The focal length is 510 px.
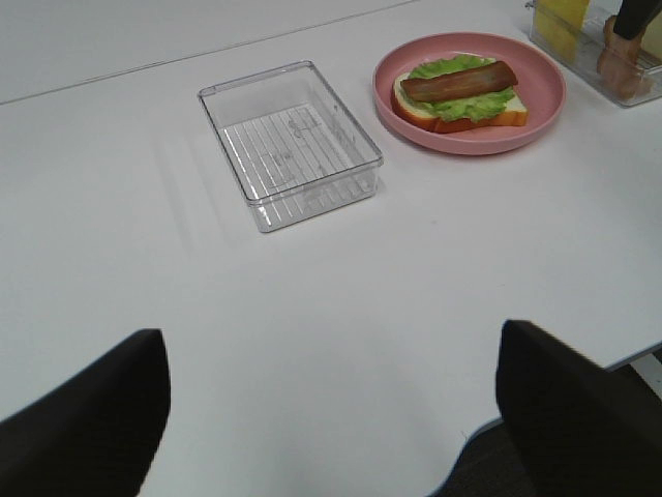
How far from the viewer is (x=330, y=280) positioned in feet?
1.434

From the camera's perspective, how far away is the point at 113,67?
26.71 inches

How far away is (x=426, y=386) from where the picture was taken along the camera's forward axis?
1.214ft

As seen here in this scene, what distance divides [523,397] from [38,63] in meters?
0.769

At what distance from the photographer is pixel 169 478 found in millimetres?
337

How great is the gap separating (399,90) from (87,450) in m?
0.543

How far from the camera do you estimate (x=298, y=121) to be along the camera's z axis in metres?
0.586

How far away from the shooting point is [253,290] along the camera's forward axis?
434mm

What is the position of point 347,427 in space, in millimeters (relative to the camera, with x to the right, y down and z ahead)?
(12, 139, 354)

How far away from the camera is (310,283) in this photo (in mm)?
436

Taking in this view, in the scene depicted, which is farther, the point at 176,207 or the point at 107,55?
the point at 107,55

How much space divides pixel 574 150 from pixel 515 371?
486mm

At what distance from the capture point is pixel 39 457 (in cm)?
7.0

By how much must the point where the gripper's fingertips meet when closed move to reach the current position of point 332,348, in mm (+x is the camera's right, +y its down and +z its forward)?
(3, 63, 273)

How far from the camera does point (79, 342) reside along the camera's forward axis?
1.339 ft

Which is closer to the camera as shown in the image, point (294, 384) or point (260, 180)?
point (294, 384)

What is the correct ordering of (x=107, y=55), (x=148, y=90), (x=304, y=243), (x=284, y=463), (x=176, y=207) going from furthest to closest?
(x=107, y=55)
(x=148, y=90)
(x=176, y=207)
(x=304, y=243)
(x=284, y=463)

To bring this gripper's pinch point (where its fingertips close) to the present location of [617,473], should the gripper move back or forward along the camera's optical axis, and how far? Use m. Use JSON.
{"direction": "back", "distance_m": 0.045}

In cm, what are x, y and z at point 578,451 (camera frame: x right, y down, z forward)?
(4.2, 3.8, 8.7)

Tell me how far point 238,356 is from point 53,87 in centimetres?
47.0

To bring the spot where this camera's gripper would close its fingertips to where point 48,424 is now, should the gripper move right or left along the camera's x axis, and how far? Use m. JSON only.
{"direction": "left", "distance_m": 0.043}

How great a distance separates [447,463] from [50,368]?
30.0 cm

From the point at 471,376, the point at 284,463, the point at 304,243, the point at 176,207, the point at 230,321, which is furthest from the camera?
the point at 176,207

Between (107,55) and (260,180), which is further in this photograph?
(107,55)

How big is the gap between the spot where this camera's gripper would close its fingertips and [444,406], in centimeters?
27.0

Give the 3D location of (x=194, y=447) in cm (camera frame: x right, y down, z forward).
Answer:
(-9.1, 15.0, 34.9)

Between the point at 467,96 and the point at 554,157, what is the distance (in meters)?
0.112
